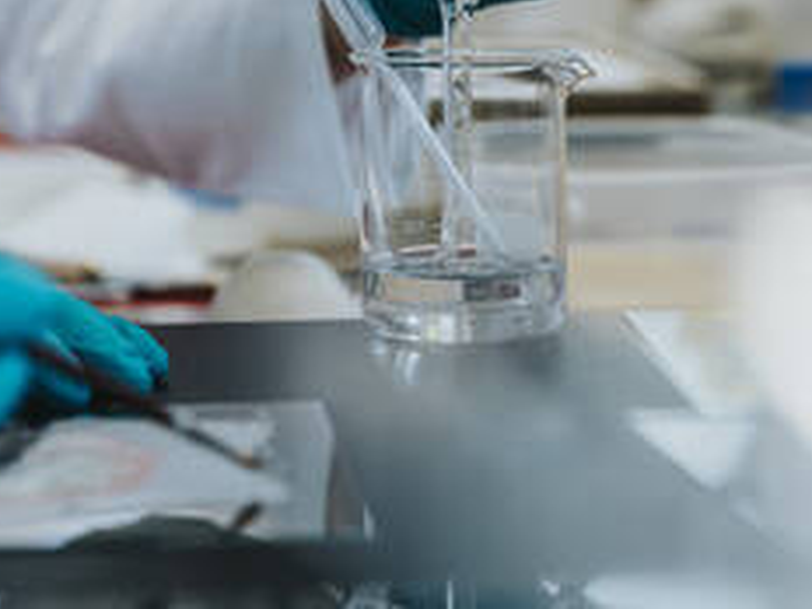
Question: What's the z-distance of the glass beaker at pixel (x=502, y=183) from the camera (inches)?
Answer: Close to 34.6 inches.

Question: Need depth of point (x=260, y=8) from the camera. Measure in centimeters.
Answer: 116.2 centimeters from the camera.

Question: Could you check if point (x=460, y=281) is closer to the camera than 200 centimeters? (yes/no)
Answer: Yes.

